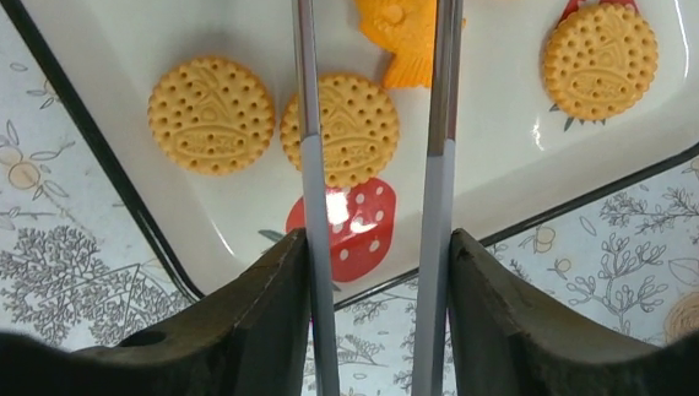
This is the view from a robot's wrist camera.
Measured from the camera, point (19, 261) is 24.3 cm away.
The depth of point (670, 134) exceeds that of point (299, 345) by 10.3 cm.
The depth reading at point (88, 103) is 21.6 cm.
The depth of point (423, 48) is 20.4 cm.
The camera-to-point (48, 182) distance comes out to 23.1 cm.
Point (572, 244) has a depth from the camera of 25.6 cm.
